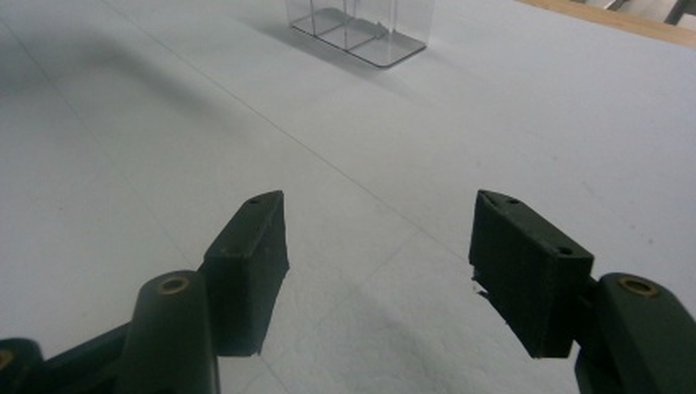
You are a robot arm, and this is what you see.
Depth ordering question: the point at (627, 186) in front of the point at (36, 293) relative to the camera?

No

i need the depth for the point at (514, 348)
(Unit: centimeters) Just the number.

14.1

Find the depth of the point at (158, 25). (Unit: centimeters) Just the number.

34.8

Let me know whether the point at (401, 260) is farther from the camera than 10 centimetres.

Yes

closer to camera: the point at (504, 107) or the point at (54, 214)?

point at (54, 214)

